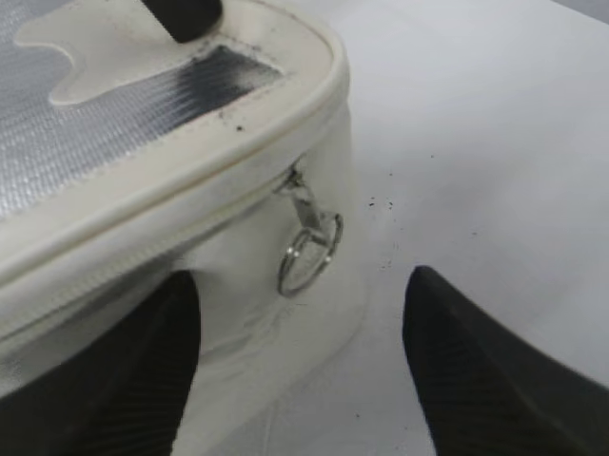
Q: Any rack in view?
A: No.
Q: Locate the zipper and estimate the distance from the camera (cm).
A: [144, 257], 10.2 cm
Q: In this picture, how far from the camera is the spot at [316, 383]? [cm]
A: 22.2
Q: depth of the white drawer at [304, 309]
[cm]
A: No white drawer in view.
